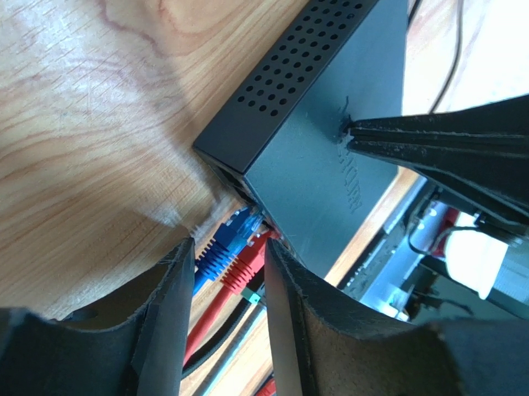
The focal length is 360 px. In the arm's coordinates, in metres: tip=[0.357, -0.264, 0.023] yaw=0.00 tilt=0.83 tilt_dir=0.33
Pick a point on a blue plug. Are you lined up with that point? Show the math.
Blue plug: at (236, 230)
Going straight down, the gripper lands at: (228, 247)
Offset right in the image ≈ 0.003 m
Offset up in the image ≈ 0.008 m
Image right, in the arm's axes = (cos(yaw), sin(yaw)) = (cos(0.00), sin(0.00)) = (1.000, 0.000)
Image up, in the arm's axes = (-sin(yaw), cos(yaw)) = (0.000, 1.000)
Move = offset right × image right + offset up × image up = 0.003 × (1.000, 0.000) + 0.008 × (0.000, 1.000) = (0.003, 0.008) m
Target = tip + move = (0.357, -0.264) + (0.003, 0.008) = (0.360, -0.256) m
Length of the move = √(0.003² + 0.008²) = 0.009 m
Lined up (within 0.02 m)? 0.009 < 0.02, so yes
